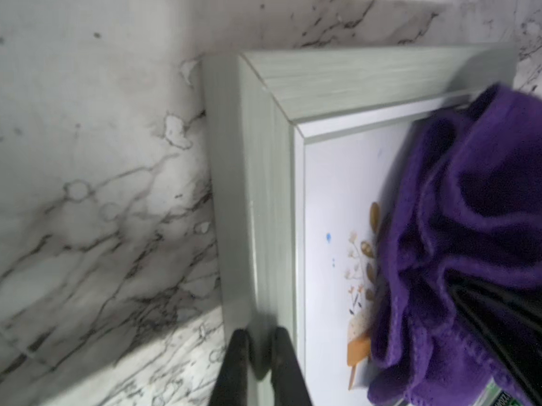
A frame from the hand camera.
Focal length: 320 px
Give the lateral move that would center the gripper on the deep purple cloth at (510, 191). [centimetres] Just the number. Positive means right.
8.8
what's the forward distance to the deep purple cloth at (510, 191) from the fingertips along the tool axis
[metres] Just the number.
0.029
